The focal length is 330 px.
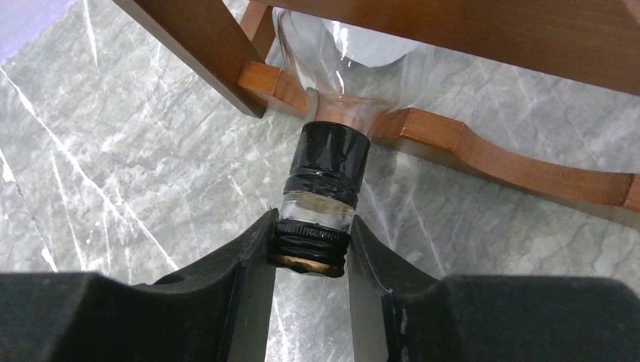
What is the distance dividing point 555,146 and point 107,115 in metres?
0.30

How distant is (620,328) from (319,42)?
134 mm

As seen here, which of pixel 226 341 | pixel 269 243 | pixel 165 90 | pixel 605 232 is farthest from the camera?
pixel 165 90

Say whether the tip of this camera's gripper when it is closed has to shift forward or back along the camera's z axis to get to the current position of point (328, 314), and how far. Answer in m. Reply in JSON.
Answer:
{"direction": "forward", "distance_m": 0.038}

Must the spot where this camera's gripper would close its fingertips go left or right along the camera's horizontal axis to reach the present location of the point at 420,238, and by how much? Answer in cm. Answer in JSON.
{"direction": "right", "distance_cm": 5.9}

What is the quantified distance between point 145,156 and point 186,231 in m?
0.06

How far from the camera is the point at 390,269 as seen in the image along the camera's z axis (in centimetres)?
8.3

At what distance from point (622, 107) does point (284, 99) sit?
185 mm

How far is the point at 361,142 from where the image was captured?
0.455 feet

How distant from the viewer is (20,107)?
257mm

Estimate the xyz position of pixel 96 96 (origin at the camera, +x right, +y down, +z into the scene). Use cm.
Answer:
(-17.4, -6.3, 24.5)

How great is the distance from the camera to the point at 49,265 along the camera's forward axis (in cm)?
22.7

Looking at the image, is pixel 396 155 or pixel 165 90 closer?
pixel 396 155

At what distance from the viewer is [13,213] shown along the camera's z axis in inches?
9.47

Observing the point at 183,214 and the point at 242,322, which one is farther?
the point at 183,214

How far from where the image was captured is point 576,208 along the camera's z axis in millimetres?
165

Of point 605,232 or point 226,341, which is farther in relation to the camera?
point 605,232

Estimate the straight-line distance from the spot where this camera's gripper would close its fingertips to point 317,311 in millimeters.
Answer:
70

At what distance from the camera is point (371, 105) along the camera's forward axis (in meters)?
0.15

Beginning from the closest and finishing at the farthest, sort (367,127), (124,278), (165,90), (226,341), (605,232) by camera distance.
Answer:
(226,341)
(367,127)
(605,232)
(124,278)
(165,90)

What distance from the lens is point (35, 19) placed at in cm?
26.3

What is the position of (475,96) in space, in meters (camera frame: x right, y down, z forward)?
(0.089, -0.050, 0.194)

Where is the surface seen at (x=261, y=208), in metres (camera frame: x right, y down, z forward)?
(-0.040, 0.018, 0.206)

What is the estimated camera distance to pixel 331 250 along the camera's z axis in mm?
125

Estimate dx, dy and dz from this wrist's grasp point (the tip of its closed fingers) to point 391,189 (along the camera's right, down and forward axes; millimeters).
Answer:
(44, -13, 44)

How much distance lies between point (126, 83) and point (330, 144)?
7.66 inches

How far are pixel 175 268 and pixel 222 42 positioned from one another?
14.2 cm
